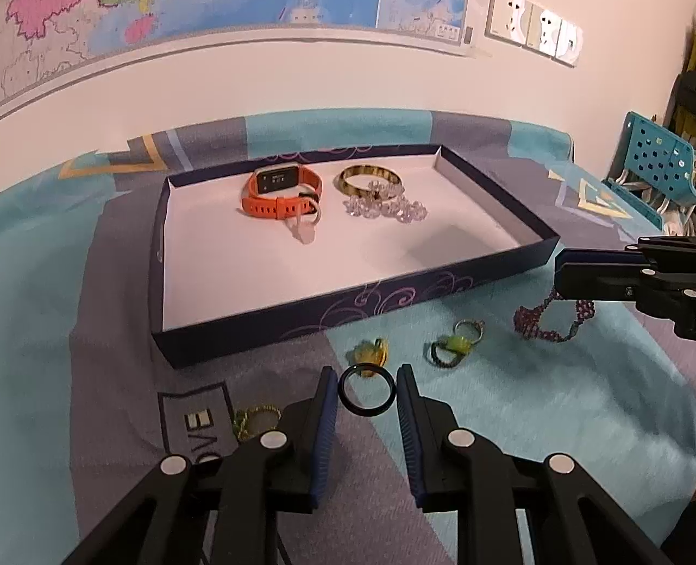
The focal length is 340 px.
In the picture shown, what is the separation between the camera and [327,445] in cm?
8.6

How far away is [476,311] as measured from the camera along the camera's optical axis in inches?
8.26

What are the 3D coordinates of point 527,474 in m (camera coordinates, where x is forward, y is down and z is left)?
(0.065, 0.048, -0.045)

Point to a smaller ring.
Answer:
(469,328)

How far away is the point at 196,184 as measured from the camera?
0.274 metres

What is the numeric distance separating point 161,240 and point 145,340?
0.074 m

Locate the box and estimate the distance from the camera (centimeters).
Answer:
[498,199], 29.1 centimeters

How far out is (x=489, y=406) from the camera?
160 millimetres

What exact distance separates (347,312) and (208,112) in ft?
0.991

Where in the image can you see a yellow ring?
[370,352]

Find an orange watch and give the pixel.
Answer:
(281, 192)

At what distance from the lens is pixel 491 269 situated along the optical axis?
0.217 meters

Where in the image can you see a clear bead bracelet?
(387, 207)

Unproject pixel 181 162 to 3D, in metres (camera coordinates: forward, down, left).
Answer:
(0.334, -0.138, 0.192)

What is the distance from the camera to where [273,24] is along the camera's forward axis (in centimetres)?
28.2

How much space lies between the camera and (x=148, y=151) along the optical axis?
0.306 meters

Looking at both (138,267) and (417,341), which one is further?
(138,267)

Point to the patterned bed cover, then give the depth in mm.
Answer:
(552, 419), 153 mm

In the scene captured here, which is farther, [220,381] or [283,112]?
[283,112]

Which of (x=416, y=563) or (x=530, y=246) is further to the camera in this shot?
(x=530, y=246)

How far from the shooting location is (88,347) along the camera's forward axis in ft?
0.530

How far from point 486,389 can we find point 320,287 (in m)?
0.119

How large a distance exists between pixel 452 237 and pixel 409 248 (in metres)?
0.045
